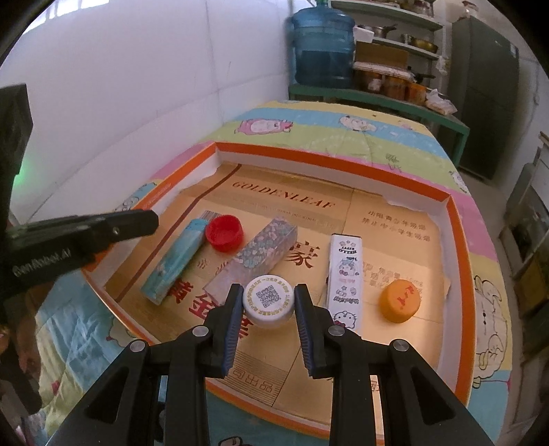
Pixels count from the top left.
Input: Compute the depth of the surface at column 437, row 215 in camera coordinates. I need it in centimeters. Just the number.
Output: 18.2
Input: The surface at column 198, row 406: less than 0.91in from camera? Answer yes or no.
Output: no
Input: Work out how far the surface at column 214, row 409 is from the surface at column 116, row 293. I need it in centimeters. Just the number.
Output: 13.0
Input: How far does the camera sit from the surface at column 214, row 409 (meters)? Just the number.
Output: 0.086
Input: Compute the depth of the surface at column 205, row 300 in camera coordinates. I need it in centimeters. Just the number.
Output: 14.2
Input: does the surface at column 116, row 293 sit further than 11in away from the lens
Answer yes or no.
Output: no
